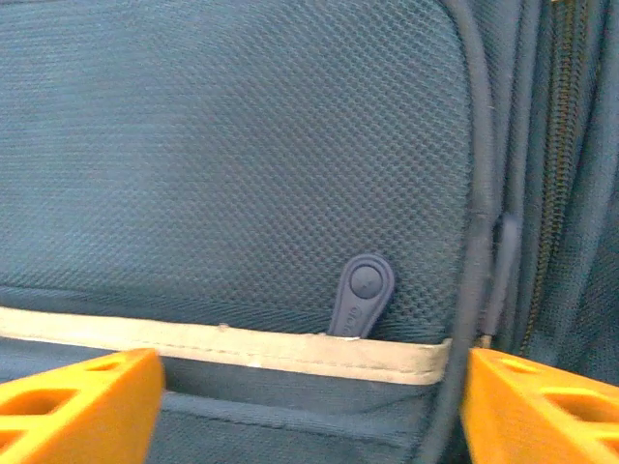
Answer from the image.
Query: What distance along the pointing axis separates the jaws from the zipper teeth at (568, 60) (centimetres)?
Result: 3.6 cm
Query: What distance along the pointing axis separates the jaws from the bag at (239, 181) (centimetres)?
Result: 2.9 cm
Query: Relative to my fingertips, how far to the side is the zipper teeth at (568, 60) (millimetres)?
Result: Right by 64 mm
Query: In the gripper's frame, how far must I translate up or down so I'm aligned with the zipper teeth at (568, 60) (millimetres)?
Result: Up by 68 mm
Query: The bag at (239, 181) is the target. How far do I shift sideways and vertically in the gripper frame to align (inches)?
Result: Left by 0.8 in, then up by 1.5 in
